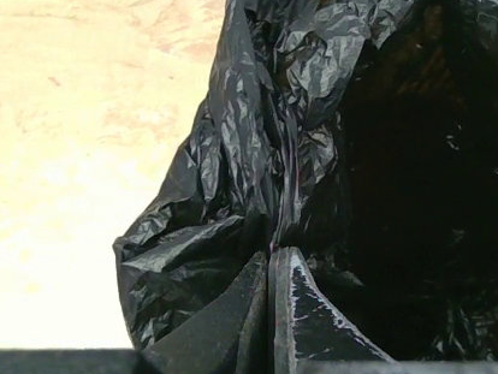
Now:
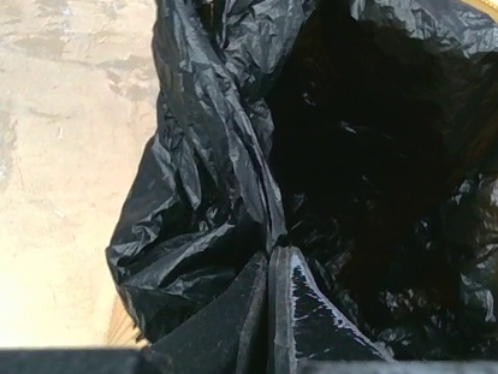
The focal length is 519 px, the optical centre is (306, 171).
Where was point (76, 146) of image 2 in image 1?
hidden
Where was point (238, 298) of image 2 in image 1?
on the gripper
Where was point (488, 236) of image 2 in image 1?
out of view
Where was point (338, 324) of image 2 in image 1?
on the gripper
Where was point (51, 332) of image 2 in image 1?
hidden
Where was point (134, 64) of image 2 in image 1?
hidden
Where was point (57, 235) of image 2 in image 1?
hidden
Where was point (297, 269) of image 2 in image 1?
on the gripper
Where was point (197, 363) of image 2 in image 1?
on the gripper
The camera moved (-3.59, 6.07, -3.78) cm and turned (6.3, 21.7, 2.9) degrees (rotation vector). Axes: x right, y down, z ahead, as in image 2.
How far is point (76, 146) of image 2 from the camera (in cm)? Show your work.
Same point in image 1: hidden, so can't triangulate
Depth: about 45.3 cm
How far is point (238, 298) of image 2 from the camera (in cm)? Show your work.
Same point in image 1: it moves with the camera, so can't triangulate
Depth: about 10.7 cm
